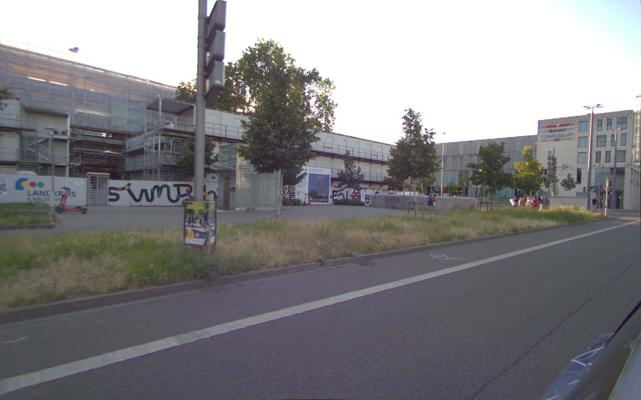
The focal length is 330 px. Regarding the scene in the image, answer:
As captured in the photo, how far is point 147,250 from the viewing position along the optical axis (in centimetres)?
672

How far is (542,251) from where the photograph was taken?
9.28 m

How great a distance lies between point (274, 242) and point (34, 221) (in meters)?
9.69

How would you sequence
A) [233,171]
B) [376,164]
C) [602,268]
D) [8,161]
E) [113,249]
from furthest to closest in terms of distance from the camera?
[376,164] > [8,161] > [233,171] > [602,268] > [113,249]

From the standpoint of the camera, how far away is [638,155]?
70564 millimetres

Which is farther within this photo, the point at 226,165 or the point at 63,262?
the point at 226,165

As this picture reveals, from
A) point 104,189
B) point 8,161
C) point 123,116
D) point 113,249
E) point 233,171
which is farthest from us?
point 123,116

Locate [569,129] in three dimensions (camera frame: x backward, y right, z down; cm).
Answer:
(-7884, 6012, -1518)

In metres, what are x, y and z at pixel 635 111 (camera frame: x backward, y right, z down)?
(-70.72, 68.21, -17.44)

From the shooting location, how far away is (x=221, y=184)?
2294 cm

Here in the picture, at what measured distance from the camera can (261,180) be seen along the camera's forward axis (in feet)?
73.2

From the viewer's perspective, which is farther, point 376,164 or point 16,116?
point 376,164

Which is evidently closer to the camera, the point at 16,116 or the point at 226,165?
the point at 226,165

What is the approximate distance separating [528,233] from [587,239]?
2.03m

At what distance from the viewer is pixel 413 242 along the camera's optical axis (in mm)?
9705

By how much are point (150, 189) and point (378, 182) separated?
29.6m

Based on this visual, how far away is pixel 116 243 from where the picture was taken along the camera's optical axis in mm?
6405

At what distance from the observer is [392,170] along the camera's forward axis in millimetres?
18416

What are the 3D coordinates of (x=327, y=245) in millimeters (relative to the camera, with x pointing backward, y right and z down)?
(-8089, 282, 1159)

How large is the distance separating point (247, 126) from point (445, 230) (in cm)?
812

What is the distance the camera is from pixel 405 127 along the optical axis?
18.4 m

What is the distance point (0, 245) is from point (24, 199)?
20.8m

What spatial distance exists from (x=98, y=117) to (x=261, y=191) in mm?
49702
